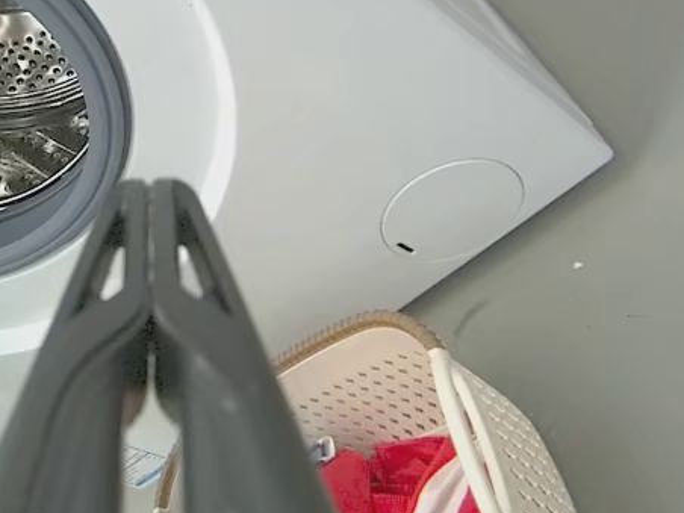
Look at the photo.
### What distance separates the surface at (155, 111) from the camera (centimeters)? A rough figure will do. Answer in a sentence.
Seen from the camera, the surface at (155, 111) lies at a depth of 52cm.

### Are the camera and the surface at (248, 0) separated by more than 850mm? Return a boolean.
False

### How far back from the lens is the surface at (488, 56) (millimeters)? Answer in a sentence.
The depth of the surface at (488, 56) is 542mm.

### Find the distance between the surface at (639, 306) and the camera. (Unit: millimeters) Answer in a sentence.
The camera is separated from the surface at (639, 306) by 625mm.

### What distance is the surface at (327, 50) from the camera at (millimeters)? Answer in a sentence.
The surface at (327, 50) sits 501mm from the camera.

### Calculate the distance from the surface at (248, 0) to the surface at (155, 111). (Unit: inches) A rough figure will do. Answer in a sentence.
The surface at (155, 111) lies at a distance from the surface at (248, 0) of about 5in.

